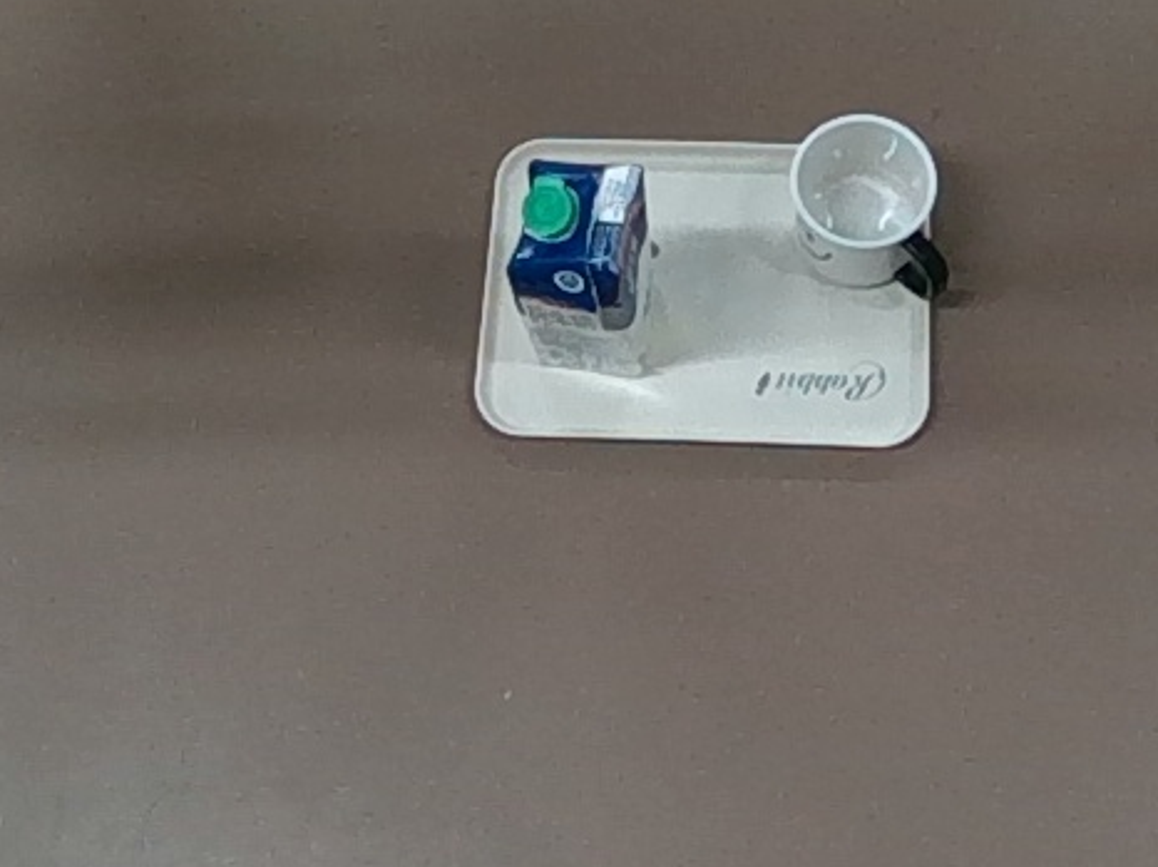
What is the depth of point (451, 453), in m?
1.100
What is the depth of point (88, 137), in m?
1.191
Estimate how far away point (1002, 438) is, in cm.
109.4
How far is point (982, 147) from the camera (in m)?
1.169
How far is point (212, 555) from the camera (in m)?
1.082
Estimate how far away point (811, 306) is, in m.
1.126
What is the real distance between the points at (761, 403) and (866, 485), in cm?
8.9
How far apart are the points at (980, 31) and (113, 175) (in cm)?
63.8
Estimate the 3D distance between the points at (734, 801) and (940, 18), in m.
0.574
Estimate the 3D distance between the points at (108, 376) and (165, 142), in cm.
18.1
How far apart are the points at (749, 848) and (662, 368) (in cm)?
31.6
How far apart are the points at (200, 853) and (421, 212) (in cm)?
44.7
